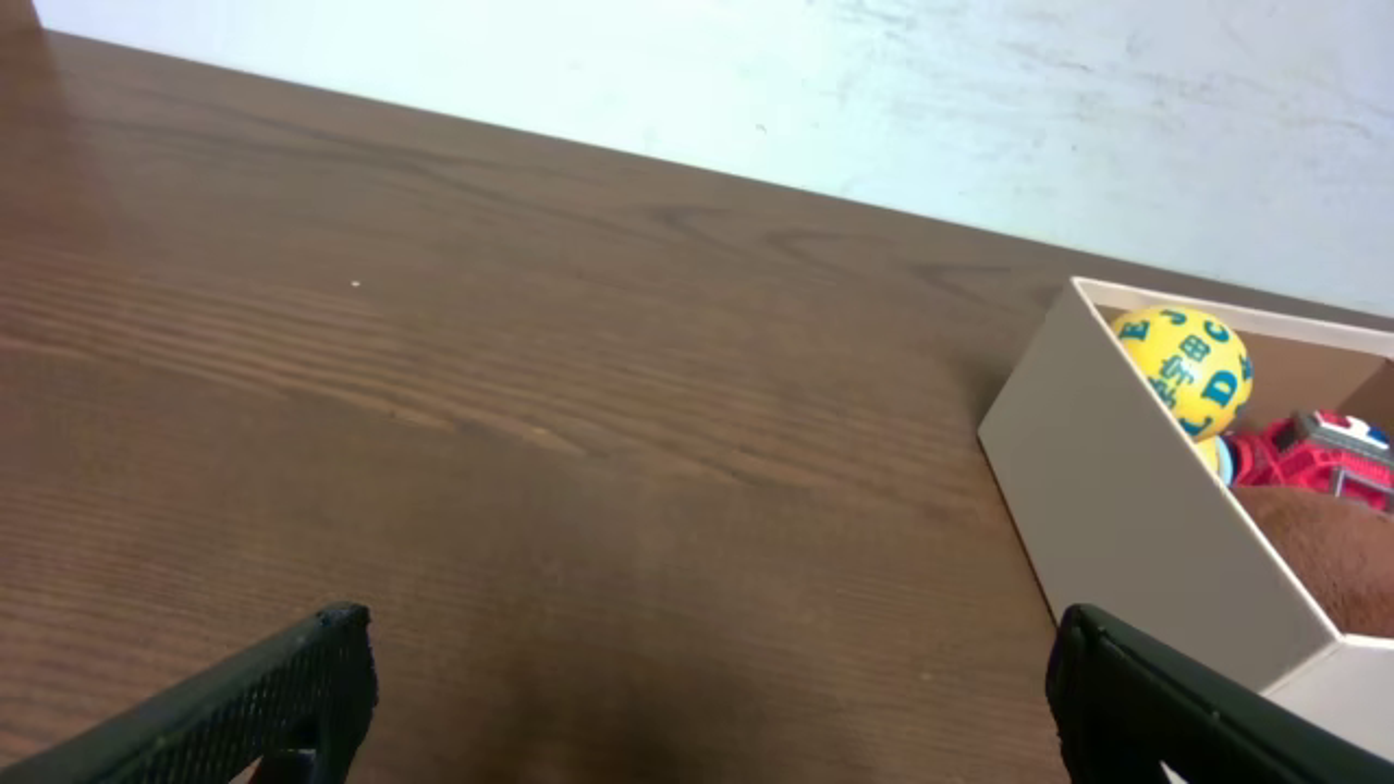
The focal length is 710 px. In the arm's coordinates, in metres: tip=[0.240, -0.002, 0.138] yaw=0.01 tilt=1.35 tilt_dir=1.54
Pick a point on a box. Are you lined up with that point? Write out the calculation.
Box: pixel (1148, 547)
Going straight down, the gripper lands: below the picture
Offset right in the picture ≈ 0.178 m
Offset up in the picture ≈ 0.108 m
Picture right, in the arm's axes = (cos(yaw), sin(yaw)) = (cos(0.01), sin(0.01)) = (1.000, 0.010)
Picture up, in the arm's axes = (-sin(yaw), cos(yaw)) = (-0.010, 1.000)
Move = offset right × picture right + offset up × picture up = 0.178 × (1.000, 0.010) + 0.108 × (-0.010, 1.000) = (0.177, 0.110) m
New position = tip + move = (0.240, -0.002) + (0.177, 0.110) = (0.417, 0.108) m
Distance to move = √(0.177² + 0.110²) = 0.208 m
Lined up (within 0.02 m)? 0.208 ≥ 0.02, so no
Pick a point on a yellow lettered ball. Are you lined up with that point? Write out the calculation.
Yellow lettered ball: pixel (1183, 347)
Going straight down, the gripper lands: below the picture
Offset right in the picture ≈ 0.209 m
Offset up in the picture ≈ 0.184 m
Picture right, in the arm's axes = (cos(yaw), sin(yaw)) = (cos(0.01), sin(0.01)) = (1.000, 0.010)
Picture up, in the arm's axes = (-sin(yaw), cos(yaw)) = (-0.010, 1.000)
Move = offset right × picture right + offset up × picture up = 0.209 × (1.000, 0.010) + 0.184 × (-0.010, 1.000) = (0.207, 0.186) m
New position = tip + move = (0.240, -0.002) + (0.207, 0.186) = (0.447, 0.184) m
Distance to move = √(0.207² + 0.186²) = 0.278 m
Lined up (within 0.02 m)? 0.278 ≥ 0.02, so no
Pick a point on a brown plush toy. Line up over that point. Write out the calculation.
Brown plush toy: pixel (1329, 534)
Going straight down, the gripper lands: below the picture
Offset right in the picture ≈ 0.240 m
Offset up in the picture ≈ 0.111 m
Picture right, in the arm's axes = (cos(yaw), sin(yaw)) = (cos(0.01), sin(0.01)) = (1.000, 0.010)
Picture up, in the arm's axes = (-sin(yaw), cos(yaw)) = (-0.010, 1.000)
Move = offset right × picture right + offset up × picture up = 0.240 × (1.000, 0.010) + 0.111 × (-0.010, 1.000) = (0.239, 0.113) m
New position = tip + move = (0.240, -0.002) + (0.239, 0.113) = (0.479, 0.111) m
Distance to move = √(0.239² + 0.113²) = 0.264 m
Lined up before moving (within 0.02 m)? 0.264 ≥ 0.02, so no
